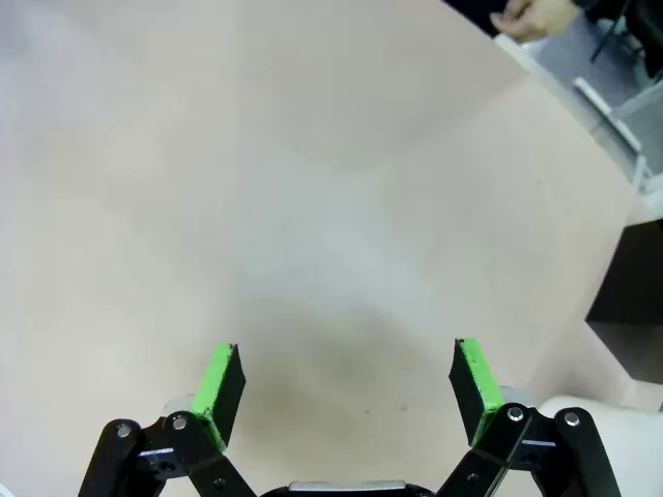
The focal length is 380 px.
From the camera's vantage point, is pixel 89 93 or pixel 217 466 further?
pixel 89 93

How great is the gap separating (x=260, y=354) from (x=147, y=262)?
0.10 m

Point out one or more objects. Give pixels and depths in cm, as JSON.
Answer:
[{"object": "dark box", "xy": [632, 300], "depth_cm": 23.4}]

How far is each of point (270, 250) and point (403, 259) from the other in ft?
0.30

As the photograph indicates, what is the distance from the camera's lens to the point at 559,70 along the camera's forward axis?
53.91 inches

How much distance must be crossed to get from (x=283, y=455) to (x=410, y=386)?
4.00 inches

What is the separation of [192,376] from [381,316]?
13.5 cm

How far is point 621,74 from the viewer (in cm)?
146.2

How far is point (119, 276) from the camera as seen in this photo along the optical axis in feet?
0.76

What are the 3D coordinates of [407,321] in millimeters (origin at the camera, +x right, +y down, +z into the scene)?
(53, 44, 255)

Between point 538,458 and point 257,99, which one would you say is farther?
point 257,99

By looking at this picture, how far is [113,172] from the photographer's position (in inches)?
9.31

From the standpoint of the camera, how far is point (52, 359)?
218 millimetres

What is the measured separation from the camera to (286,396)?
0.788 feet

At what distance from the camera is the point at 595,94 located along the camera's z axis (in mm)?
1334

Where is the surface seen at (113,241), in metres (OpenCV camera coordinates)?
(-0.152, -0.011, 0.233)

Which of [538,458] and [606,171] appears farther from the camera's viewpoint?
[606,171]

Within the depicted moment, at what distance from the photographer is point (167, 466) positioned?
0.285 ft
